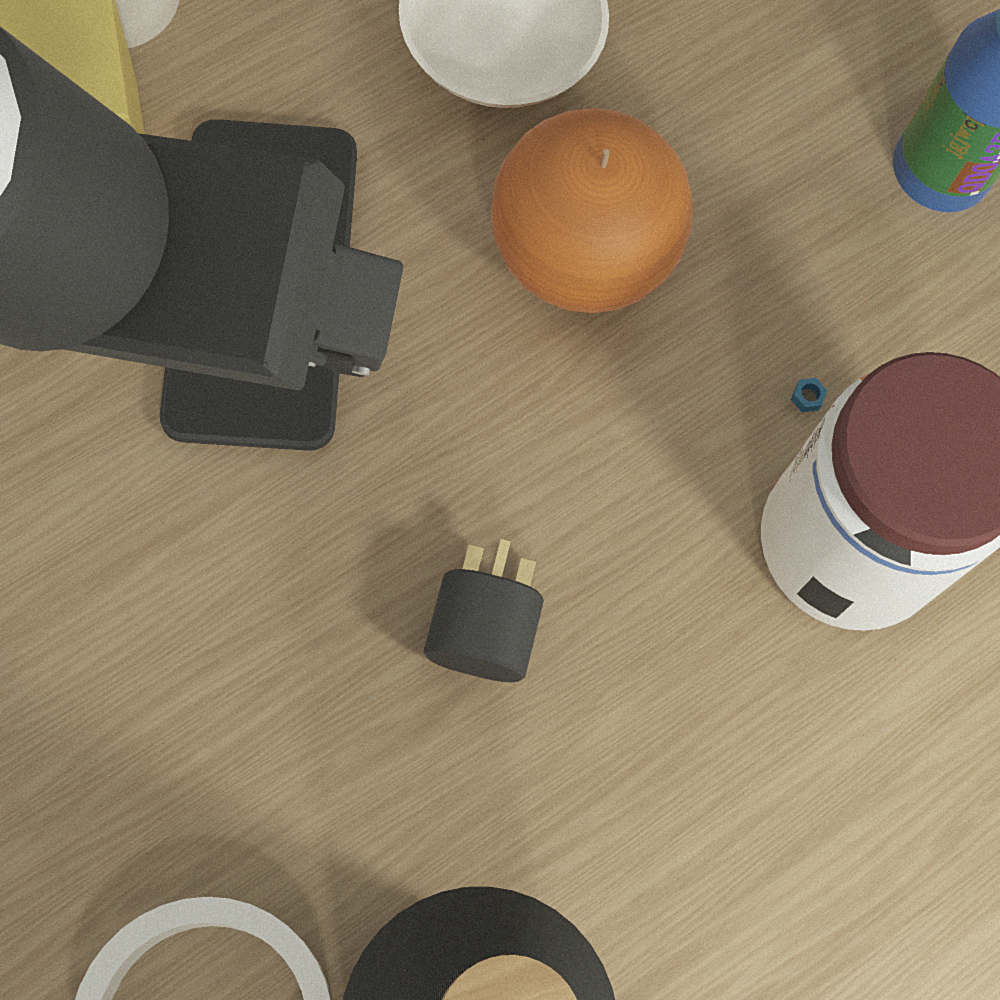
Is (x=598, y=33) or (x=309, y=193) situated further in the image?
(x=598, y=33)

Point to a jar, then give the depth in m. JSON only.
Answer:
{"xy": [890, 493], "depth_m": 0.569}

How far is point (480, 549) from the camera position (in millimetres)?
668

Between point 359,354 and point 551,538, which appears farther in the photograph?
point 551,538

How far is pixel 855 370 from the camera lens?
71.5 centimetres

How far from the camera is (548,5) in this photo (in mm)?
753

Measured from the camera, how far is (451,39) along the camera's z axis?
0.75 meters

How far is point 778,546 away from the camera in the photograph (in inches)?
25.91

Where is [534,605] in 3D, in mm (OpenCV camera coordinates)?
(13, 41, 643)

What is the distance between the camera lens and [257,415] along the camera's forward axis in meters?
0.68

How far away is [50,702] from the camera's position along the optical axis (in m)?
0.65

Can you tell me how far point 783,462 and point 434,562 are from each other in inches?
6.11

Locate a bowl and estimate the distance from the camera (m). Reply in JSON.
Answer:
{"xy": [505, 46], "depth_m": 0.748}

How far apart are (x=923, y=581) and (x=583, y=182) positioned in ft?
0.67

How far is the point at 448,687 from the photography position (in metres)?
0.66

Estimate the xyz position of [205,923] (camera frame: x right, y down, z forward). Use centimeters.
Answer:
(-10.9, 15.7, 60.9)

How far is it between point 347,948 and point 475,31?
1.334 ft

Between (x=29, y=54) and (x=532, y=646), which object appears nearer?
(x=29, y=54)

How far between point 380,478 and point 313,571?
48mm
